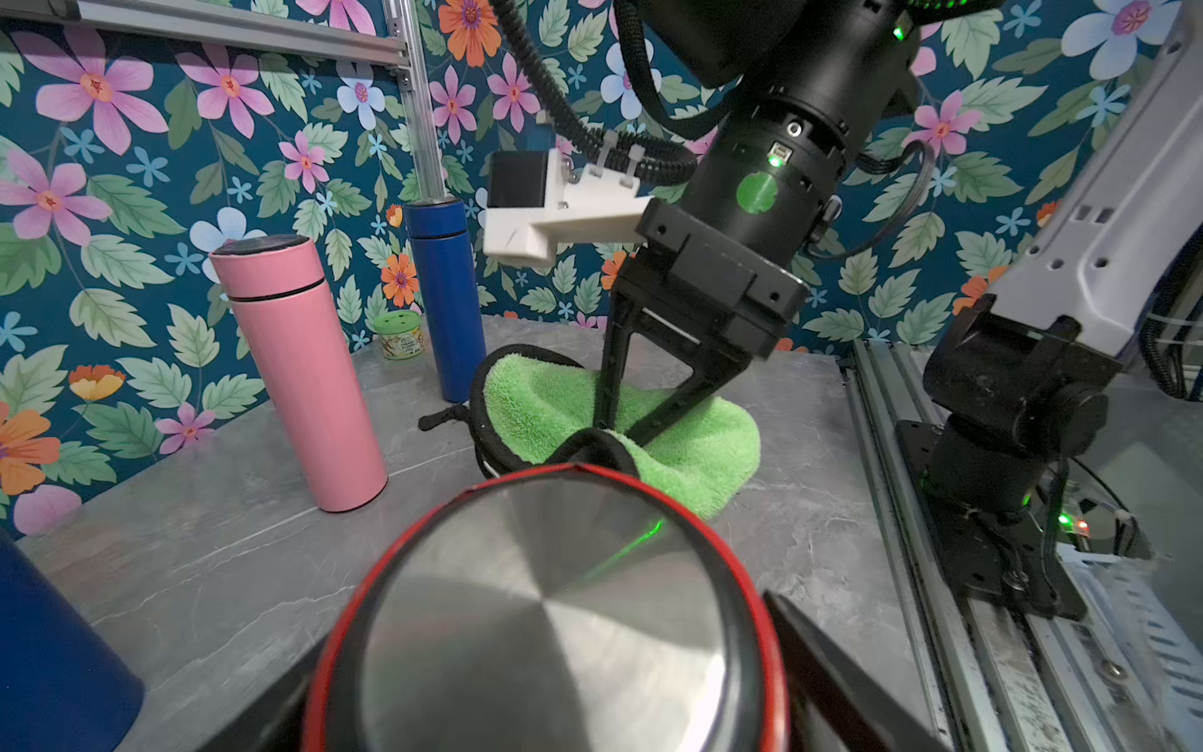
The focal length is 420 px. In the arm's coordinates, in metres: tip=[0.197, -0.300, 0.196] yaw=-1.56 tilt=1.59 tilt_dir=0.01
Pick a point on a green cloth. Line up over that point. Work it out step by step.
Green cloth: at (699, 460)
Where the gripper would land: (581, 615)
Error right in the picture ≈ 0.051 m
Error up in the picture ≈ 0.086 m
Picture right, in the arm's axes = (cos(yaw), sin(yaw)) = (cos(-1.56), sin(-1.56)) = (0.011, -1.000)
Picture up, in the arm's axes = (-sin(yaw), cos(yaw)) = (1.000, 0.011)
Move = error right × picture right + error up × picture up = 0.051 × (0.011, -1.000) + 0.086 × (1.000, 0.011) = (0.087, -0.050) m
New position = tip + move = (0.197, -0.300) + (0.087, -0.050) = (0.284, -0.350) m
Distance to move = √(0.087² + (-0.050)²) = 0.100 m
Already lined up (within 0.02 m)? 0.100 ≥ 0.02, so no
